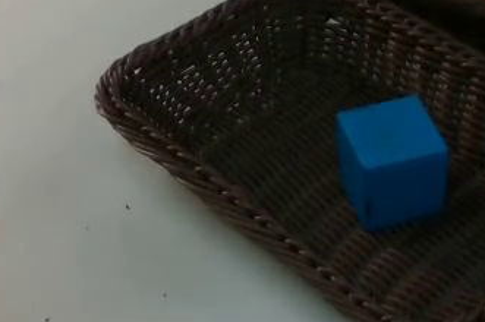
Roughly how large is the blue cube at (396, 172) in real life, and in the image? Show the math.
True size ≈ 6.9 cm
Edge pixels: (380, 102), (408, 221)
Apparent size = √((408 - 380)² + (221 - 102)²) = 122 px
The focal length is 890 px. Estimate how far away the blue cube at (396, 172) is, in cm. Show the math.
Distance from the camera = focal length · true size / apparent size = 890 · 6.9 / 122 = 50.3 cm
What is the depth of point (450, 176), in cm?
54.0
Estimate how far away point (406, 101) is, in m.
0.507
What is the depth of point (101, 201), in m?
0.557
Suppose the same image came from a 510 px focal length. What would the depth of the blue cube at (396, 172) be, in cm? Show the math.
Distance from the camera = focal length · true size / apparent size = 510 · 6.9 / 122 = 28.8 cm
